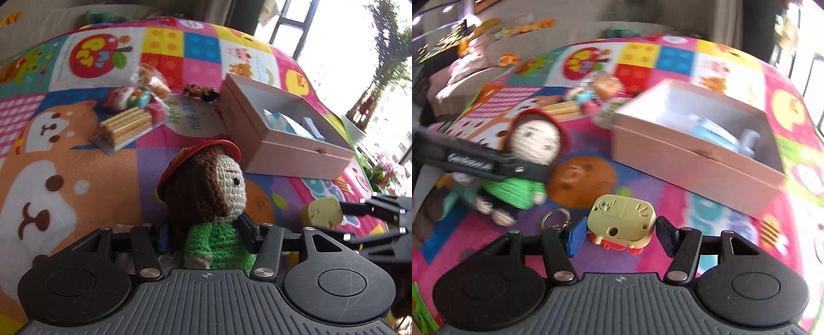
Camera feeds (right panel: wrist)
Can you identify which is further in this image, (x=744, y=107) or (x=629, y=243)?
(x=744, y=107)

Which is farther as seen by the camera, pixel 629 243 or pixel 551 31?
pixel 551 31

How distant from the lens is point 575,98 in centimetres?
34.0

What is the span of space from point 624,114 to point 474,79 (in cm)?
161.0

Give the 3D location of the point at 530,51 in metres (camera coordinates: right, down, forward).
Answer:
(-0.735, -0.985, 1.184)

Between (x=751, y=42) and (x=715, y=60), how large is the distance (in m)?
0.593

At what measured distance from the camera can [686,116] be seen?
34.6cm

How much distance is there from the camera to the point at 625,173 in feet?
0.759

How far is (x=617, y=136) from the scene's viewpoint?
218 millimetres

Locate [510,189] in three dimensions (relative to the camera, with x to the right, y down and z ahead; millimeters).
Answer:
(-102, 14, 155)

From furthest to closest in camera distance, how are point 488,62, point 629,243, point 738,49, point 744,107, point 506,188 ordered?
1. point 488,62
2. point 738,49
3. point 744,107
4. point 506,188
5. point 629,243

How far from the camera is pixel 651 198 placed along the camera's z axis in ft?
0.672

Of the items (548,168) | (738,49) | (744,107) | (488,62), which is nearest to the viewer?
(548,168)

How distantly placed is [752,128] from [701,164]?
20.7 centimetres

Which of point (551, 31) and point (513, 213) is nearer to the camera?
point (513, 213)

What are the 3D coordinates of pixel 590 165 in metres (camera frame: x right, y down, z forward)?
(-0.039, -0.011, 0.240)

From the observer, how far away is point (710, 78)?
0.394 m

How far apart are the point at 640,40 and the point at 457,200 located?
0.578 metres

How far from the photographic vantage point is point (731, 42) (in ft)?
1.903

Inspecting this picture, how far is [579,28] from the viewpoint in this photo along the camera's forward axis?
3.263ft

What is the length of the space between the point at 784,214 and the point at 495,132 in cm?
48.5

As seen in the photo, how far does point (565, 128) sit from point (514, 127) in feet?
0.431

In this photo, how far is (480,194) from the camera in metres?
0.148
